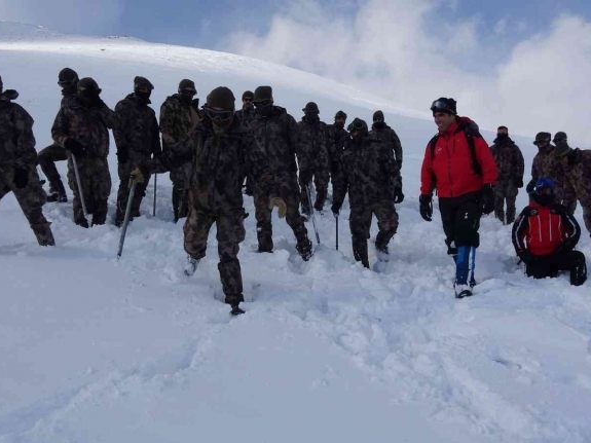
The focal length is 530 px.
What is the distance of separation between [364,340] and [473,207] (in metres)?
2.20

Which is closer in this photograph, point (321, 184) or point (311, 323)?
point (311, 323)

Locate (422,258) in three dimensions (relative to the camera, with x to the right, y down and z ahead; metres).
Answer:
(1.82, 0.53, 7.43)

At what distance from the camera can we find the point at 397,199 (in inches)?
271

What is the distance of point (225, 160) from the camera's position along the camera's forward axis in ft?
16.0

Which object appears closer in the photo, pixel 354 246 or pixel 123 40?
pixel 354 246

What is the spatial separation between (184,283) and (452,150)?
3127 millimetres

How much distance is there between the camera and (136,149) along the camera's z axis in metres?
7.43

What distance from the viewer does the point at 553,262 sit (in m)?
6.20

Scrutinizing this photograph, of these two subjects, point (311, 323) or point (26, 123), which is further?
point (26, 123)

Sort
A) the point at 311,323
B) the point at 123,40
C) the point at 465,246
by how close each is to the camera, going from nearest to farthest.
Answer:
the point at 311,323
the point at 465,246
the point at 123,40

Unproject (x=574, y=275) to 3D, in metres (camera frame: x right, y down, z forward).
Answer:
(3.19, 0.62, 5.88)

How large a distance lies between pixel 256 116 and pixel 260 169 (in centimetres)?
152

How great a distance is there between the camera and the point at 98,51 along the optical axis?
42.3m

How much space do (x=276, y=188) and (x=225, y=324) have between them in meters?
2.87

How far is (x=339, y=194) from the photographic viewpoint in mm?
7872

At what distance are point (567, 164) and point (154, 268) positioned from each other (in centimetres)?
595

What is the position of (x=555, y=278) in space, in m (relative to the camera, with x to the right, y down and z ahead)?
(3.01, 0.65, 5.95)

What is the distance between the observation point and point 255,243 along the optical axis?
728cm

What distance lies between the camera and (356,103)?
36962 mm

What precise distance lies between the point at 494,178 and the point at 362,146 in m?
2.16

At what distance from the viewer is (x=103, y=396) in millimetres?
3060

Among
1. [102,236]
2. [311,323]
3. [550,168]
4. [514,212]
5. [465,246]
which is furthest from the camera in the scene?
[514,212]
